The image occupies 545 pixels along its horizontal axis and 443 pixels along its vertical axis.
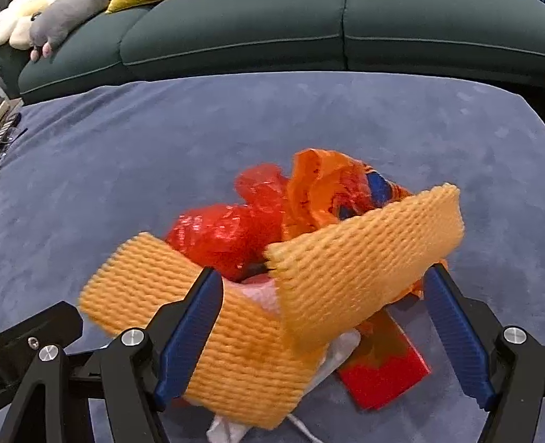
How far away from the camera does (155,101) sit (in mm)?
431

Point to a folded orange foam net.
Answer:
(363, 256)

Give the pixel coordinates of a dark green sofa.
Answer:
(348,16)

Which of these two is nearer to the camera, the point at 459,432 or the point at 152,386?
the point at 152,386

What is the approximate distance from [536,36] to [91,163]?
1.032 meters

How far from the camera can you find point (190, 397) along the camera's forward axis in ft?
0.495

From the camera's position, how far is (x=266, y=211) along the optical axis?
19.8 cm

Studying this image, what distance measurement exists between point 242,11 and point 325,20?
235 mm

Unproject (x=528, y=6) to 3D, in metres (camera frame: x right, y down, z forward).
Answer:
(0.701, -0.599, 0.537)

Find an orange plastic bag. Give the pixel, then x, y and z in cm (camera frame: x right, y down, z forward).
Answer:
[317, 183], at (2.1, -1.8, 15.2)

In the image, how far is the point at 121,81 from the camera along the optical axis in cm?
93.6

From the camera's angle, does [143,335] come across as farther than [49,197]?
No

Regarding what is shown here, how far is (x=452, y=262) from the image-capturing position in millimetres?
224

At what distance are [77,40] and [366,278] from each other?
1.310 meters

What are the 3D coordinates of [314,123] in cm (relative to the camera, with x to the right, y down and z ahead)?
(4.5, -10.7, 34.0)

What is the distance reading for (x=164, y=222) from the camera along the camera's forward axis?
0.304 m

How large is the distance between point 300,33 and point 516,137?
632 millimetres

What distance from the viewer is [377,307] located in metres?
0.157

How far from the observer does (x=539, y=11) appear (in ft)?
1.721

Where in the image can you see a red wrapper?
(384, 376)

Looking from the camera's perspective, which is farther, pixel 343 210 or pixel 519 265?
pixel 519 265

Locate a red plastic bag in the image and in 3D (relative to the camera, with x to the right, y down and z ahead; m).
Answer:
(228, 224), at (-0.027, 0.002, 0.196)
